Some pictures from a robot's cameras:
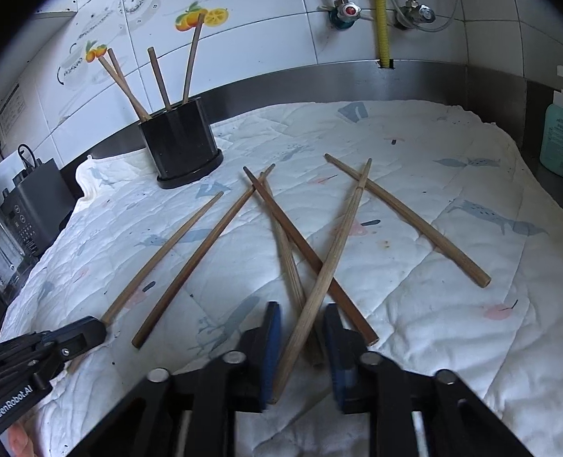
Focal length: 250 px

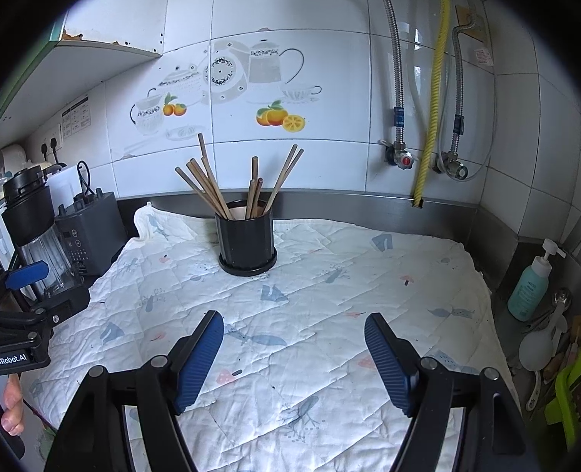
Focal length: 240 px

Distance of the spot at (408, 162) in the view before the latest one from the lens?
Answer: approximately 24.4 cm
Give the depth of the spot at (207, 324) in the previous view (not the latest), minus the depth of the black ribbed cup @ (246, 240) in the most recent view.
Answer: -25.3 cm
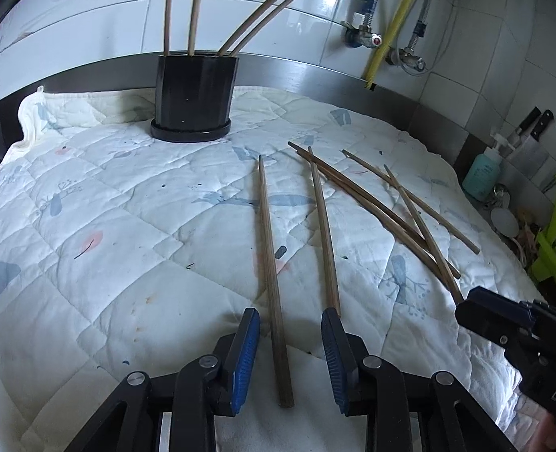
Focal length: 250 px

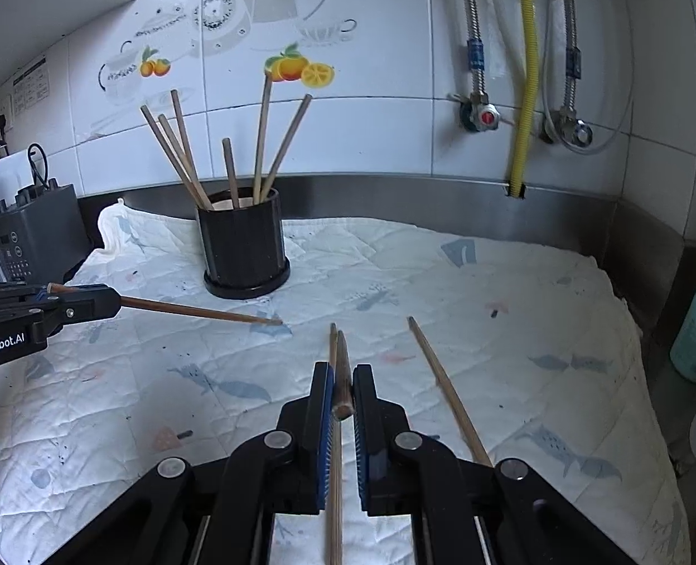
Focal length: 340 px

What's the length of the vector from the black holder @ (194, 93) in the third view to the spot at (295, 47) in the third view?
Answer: approximately 25.8 cm
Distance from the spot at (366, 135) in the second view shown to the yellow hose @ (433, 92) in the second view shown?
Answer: approximately 17.6 cm
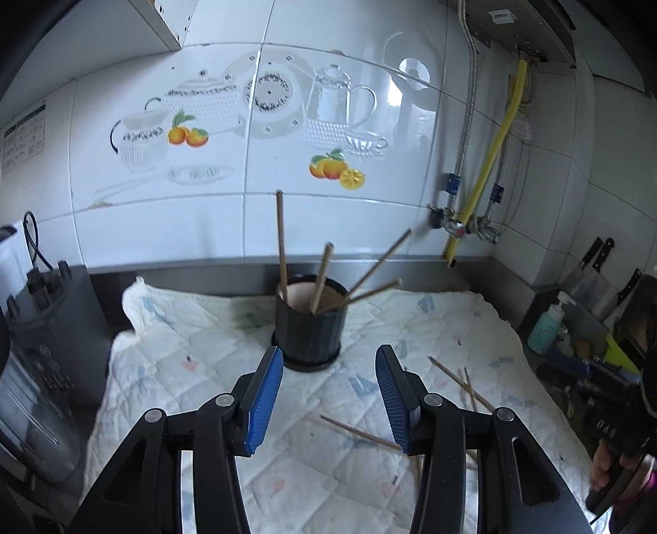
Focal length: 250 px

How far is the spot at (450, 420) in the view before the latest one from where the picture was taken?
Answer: approximately 23.3 cm
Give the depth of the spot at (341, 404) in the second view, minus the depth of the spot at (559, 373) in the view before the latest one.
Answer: -5.7 cm
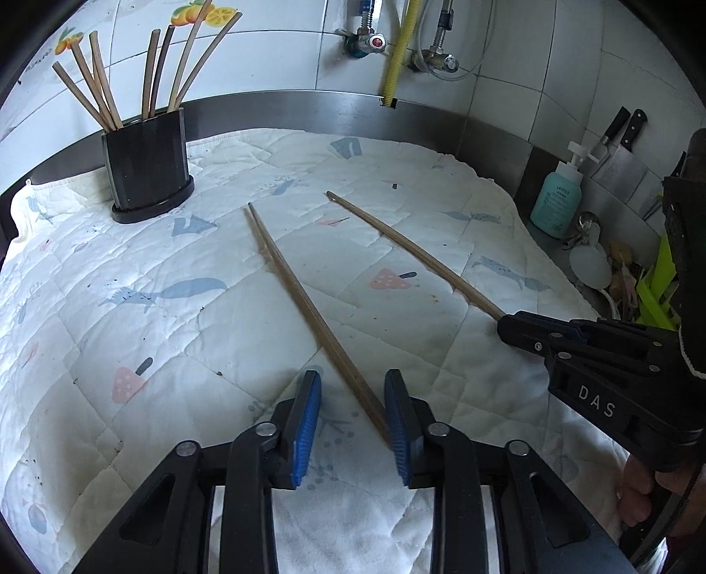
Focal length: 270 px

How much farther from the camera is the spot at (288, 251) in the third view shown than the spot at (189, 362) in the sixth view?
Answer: 4.4 cm
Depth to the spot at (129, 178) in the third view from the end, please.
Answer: approximately 50.9 cm
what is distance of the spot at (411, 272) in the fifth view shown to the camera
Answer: approximately 51.6 cm
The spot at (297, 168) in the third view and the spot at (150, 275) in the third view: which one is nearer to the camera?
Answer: the spot at (150, 275) in the third view
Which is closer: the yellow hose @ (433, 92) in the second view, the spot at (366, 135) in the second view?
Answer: the yellow hose @ (433, 92) in the second view
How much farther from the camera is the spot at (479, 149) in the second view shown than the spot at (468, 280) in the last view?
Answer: 20.5 cm
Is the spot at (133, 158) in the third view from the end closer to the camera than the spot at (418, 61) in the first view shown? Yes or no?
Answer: no
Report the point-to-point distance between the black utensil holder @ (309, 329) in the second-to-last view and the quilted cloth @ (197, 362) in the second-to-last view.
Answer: approximately 18.6 cm
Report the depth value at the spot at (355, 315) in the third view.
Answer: approximately 13.5 cm
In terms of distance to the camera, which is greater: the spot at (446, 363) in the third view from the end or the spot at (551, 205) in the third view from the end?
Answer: the spot at (551, 205) in the third view from the end
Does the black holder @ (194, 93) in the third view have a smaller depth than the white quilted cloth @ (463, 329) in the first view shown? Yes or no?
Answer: no
